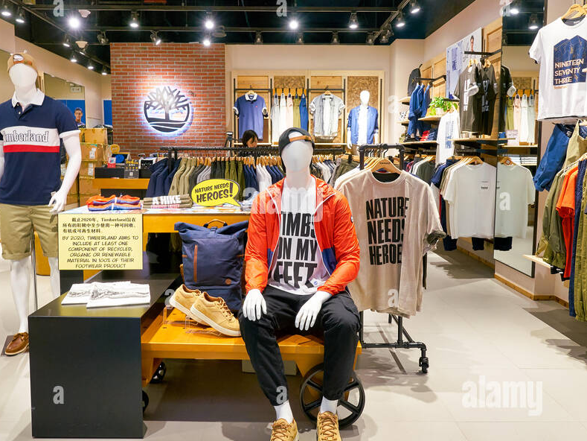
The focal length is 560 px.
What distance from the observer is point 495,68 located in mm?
6488

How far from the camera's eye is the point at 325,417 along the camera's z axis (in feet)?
8.64

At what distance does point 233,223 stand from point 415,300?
1.18m

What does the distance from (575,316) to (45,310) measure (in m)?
3.37

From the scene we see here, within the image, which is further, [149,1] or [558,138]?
[149,1]

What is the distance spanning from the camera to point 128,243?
320cm

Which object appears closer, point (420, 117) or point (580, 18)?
point (580, 18)

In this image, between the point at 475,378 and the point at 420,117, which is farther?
the point at 420,117

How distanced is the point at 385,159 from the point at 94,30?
8653 millimetres

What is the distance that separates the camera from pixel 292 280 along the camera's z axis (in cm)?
281

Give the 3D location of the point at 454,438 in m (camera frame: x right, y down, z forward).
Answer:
(0.79, 1.07, 2.75)

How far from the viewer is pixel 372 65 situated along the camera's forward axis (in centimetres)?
1117

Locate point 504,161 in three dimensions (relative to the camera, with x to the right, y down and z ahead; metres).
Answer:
(2.19, -0.61, 5.91)

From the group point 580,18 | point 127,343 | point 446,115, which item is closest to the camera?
point 127,343

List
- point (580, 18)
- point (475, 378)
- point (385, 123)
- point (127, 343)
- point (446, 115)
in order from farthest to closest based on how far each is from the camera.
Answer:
point (385, 123), point (446, 115), point (580, 18), point (475, 378), point (127, 343)

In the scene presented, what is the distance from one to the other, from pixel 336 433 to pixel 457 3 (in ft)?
25.0

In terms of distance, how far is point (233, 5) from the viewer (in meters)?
12.5

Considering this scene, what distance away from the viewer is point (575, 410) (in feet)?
10.1

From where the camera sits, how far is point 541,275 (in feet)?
17.9

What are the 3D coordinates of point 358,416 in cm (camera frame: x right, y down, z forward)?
(33, 99, 282)

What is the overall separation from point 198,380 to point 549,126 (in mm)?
4084

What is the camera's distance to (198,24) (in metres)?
11.6

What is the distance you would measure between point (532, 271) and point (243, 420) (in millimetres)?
3806
